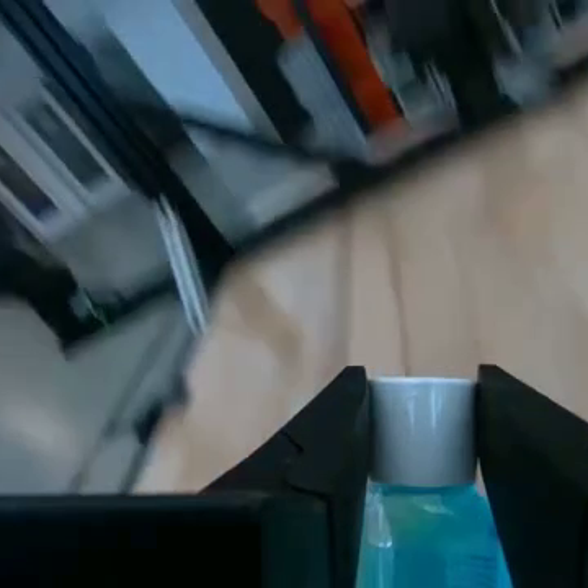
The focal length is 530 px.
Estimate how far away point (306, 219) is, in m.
0.622
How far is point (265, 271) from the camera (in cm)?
59.8
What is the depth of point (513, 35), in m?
0.552
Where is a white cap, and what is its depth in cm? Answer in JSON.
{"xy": [422, 409], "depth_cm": 9.4}
